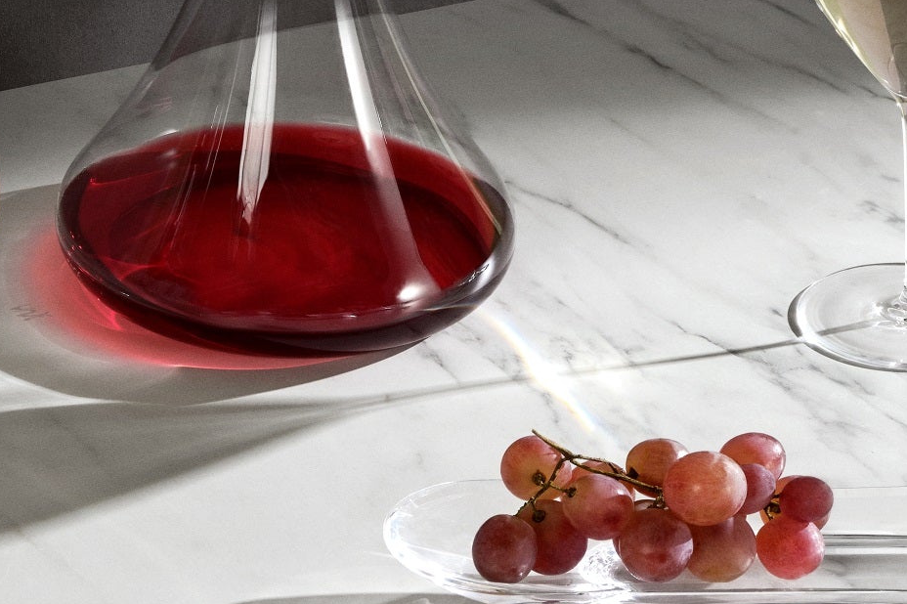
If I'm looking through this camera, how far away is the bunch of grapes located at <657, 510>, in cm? 122.9
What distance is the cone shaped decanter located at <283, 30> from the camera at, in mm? 1424
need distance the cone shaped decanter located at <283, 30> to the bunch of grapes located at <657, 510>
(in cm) 27.6
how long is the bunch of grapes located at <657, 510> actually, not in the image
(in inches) 4.5
